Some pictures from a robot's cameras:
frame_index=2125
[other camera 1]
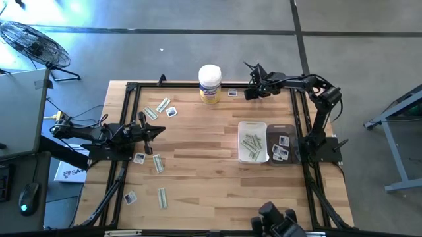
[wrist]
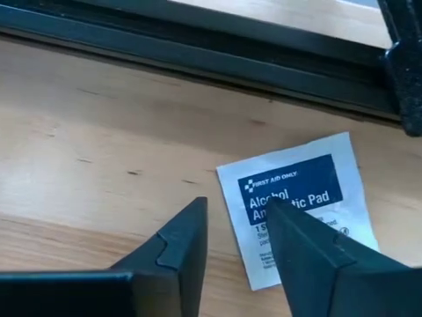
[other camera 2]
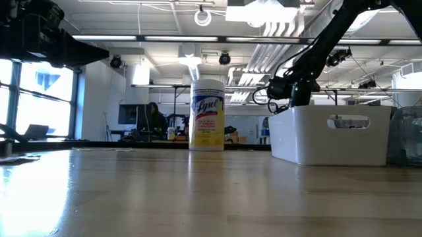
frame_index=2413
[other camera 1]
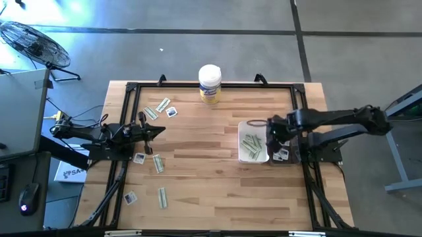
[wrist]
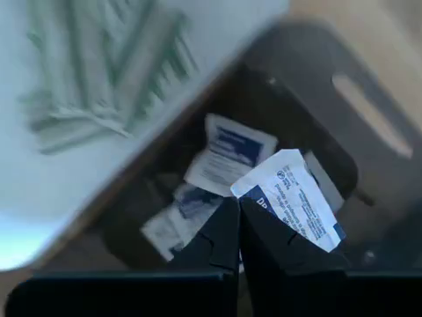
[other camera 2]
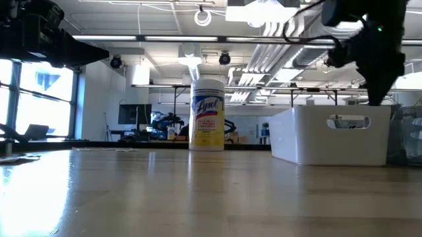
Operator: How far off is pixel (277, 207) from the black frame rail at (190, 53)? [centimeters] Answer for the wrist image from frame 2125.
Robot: 5.7 centimeters
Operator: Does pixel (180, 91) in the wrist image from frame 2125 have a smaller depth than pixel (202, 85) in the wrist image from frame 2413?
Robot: yes
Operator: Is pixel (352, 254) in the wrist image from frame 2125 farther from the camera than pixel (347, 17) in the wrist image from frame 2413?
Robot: no
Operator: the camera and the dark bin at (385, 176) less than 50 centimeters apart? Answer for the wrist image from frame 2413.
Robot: yes
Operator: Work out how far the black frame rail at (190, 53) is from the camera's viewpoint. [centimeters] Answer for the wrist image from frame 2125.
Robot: 9.0 centimeters
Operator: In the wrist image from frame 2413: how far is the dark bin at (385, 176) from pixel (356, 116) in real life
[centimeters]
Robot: 5.1 centimeters
